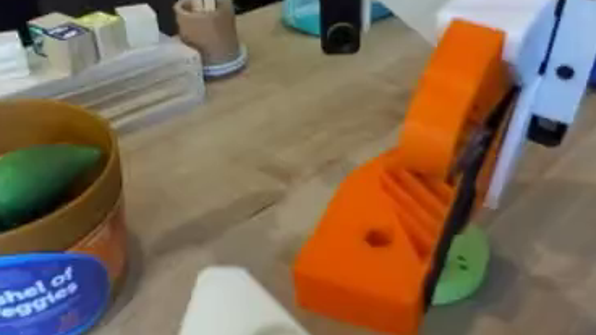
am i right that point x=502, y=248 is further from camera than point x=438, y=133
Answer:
yes
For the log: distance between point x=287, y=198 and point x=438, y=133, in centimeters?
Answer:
~30.1 cm
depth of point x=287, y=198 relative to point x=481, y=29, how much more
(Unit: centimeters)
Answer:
~28.3 cm
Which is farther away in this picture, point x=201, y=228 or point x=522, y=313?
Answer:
point x=201, y=228
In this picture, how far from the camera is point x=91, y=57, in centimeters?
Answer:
~53.5 cm
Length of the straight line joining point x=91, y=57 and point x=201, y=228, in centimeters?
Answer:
~20.3 cm
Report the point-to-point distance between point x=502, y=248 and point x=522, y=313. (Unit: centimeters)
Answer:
~6.2 cm
